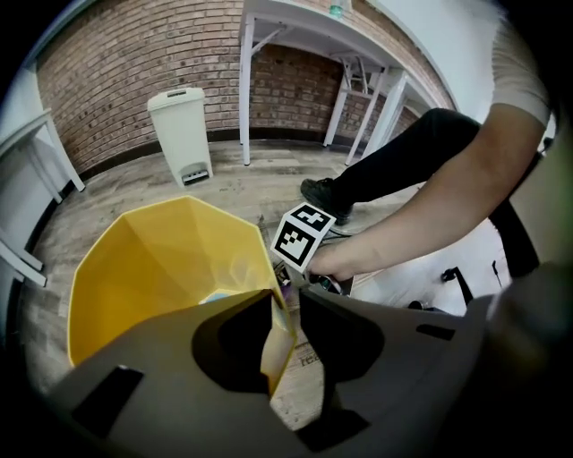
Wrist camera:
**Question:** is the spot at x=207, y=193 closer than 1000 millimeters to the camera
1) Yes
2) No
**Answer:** 1

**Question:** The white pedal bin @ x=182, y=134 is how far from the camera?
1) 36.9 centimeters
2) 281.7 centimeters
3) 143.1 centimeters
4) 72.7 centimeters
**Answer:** 1

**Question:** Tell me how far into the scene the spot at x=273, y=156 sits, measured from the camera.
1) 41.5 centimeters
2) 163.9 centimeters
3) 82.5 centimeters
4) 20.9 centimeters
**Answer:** 3

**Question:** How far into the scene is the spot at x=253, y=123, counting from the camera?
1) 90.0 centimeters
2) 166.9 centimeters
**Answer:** 1

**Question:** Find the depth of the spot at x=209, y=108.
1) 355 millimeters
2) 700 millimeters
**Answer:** 2

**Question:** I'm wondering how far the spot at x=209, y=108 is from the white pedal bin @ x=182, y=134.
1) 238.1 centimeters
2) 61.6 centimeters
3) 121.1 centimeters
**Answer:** 2

